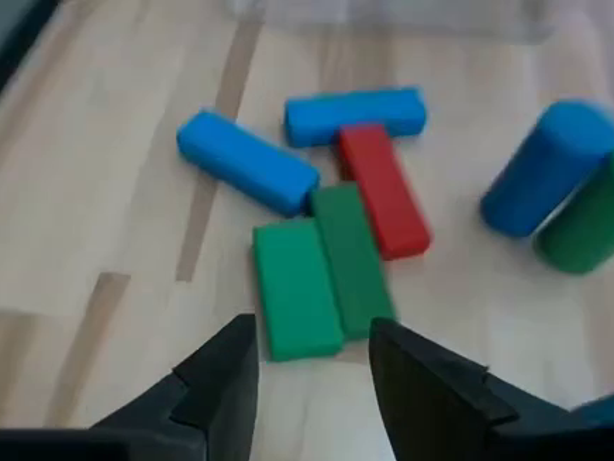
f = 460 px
Answer: to be horizontally centred in the photo, the red bar seen at 402,233 moves left.
If the robot picked up the red bar seen at 402,233, it would carry it to the green block seen at 292,269 by moving it to the left in the frame.
